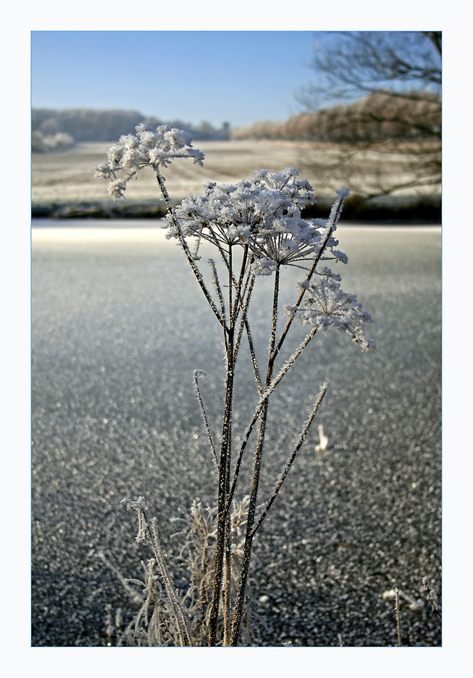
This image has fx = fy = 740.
Q1. Can you see whether the small frosted plant sprig at 320,304 or the spot at pixel 350,538 is farther from the camera?
A1. spot at pixel 350,538

Q2. Between the spot at pixel 371,535 and the thin branching stem at 257,474, which is further from where the shot was taken?
A2. spot at pixel 371,535

Q3. I need to know which is nearer the camera, the spot at pixel 272,551 or the spot at pixel 219,213.
A3. spot at pixel 219,213

Q4. So how far is the small frosted plant sprig at 320,304 from the thin branching stem at 257,474 in m?
A4. 0.232

Q5. Could you work out the distance between the spot at pixel 350,538 and the spot at pixel 272,551 in m?
A5. 0.154

